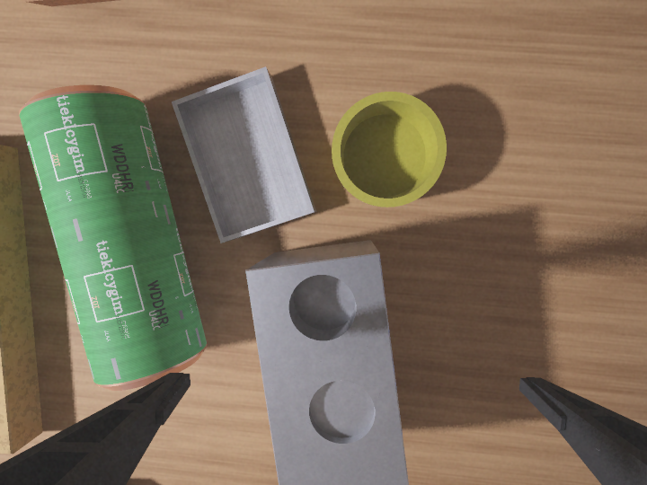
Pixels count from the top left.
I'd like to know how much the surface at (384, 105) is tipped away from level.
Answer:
88 degrees
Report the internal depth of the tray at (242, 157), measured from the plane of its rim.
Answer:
1.2 cm
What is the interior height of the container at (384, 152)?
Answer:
2.1 cm
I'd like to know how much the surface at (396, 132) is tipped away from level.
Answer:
0 degrees
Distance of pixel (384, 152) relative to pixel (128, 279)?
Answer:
13.6 cm
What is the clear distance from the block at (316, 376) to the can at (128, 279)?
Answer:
3.7 cm
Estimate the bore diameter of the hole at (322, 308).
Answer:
2.6 cm
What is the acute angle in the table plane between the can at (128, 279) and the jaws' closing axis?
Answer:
76 degrees
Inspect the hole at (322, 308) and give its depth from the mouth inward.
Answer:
1.4 cm
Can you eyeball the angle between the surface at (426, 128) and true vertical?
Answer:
3 degrees
